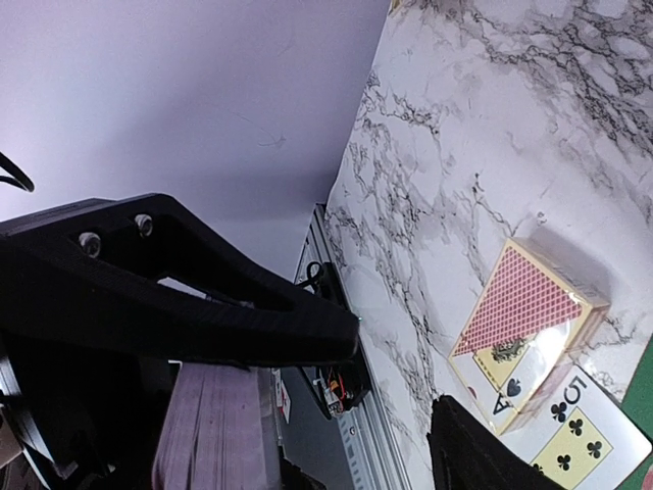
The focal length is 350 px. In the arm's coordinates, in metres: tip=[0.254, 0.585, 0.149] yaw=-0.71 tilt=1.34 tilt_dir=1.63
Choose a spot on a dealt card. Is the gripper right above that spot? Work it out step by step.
Dealt card: at (582, 441)
Spot straight below the gripper: (322, 420)
Gap right in the image ≈ 0.002 m
Gap up in the image ≈ -0.038 m
Image right, in the arm's axes = (cos(yaw), sin(yaw)) = (cos(-0.71), sin(-0.71)) = (0.758, -0.652)
Image up, in the arm's axes = (-sin(yaw), cos(yaw)) = (0.652, 0.758)
Move = gap right × image right + gap up × image up = 0.002 × (0.758, -0.652) + (-0.038) × (0.652, 0.758) = (-0.023, -0.030) m
Goal = tip + move = (0.254, 0.585) + (-0.023, -0.030) = (0.231, 0.555) m
Length of the move = √((-0.023)² + (-0.030)²) = 0.038 m
Lined up (within 0.02 m)? 0.038 ≥ 0.02, so no
